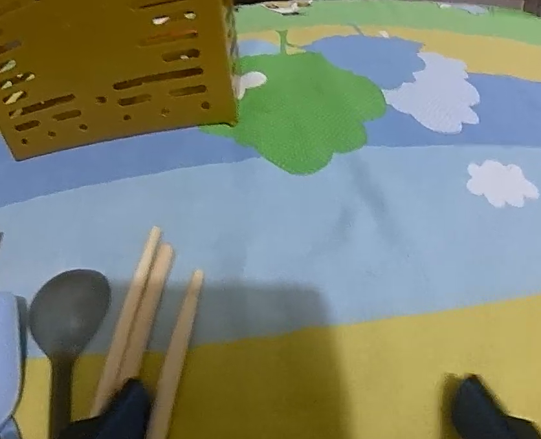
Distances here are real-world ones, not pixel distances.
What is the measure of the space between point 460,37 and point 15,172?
36.4cm

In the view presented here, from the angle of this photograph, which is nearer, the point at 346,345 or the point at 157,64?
the point at 346,345

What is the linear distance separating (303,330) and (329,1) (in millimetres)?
374

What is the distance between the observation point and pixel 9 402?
0.109 m

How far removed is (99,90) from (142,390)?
0.161m

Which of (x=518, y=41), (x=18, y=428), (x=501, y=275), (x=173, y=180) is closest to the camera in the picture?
(x=18, y=428)

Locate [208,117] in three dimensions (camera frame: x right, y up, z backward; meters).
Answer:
(-0.034, 0.057, -0.215)

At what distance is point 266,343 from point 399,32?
298 mm

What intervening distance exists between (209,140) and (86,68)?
0.080 meters

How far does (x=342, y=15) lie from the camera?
341 mm

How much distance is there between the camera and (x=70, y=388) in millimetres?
116

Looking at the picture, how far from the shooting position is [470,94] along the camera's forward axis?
230mm

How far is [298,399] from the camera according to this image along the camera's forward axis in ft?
0.360

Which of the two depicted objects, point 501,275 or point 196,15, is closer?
point 501,275

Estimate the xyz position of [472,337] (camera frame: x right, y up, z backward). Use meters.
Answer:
(0.068, -0.038, -0.117)

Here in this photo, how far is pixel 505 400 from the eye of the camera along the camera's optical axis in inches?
3.94

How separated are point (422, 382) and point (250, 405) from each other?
0.053 metres

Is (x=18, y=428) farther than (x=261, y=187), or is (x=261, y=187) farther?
(x=261, y=187)

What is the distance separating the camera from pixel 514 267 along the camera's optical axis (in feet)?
0.442

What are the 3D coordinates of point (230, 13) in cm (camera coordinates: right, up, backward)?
(-2.5, 11.8, -20.6)

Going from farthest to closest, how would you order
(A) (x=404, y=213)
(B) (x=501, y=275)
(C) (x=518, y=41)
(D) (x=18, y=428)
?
(C) (x=518, y=41) → (A) (x=404, y=213) → (B) (x=501, y=275) → (D) (x=18, y=428)

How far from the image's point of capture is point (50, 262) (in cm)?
15.7

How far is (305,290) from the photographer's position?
0.137 metres
